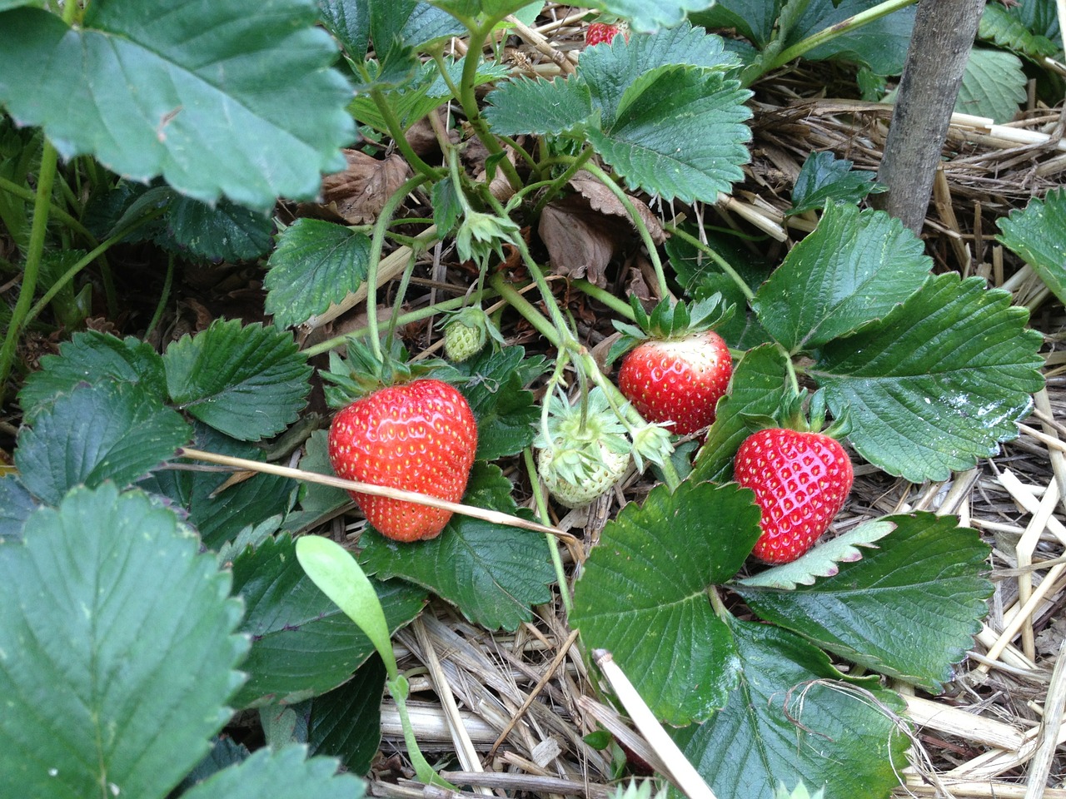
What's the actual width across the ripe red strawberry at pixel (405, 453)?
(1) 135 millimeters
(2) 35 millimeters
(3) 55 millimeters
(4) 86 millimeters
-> 2
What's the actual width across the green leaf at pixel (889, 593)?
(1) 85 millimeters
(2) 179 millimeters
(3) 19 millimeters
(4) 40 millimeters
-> 4
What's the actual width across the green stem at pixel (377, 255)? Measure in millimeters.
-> 2 millimeters.
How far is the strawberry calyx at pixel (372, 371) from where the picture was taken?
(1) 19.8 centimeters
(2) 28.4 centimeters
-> 2
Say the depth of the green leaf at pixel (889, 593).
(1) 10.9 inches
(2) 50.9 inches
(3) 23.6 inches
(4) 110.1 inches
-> 1
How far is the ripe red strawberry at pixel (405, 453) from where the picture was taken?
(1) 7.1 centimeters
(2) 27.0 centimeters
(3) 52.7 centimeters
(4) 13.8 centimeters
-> 2
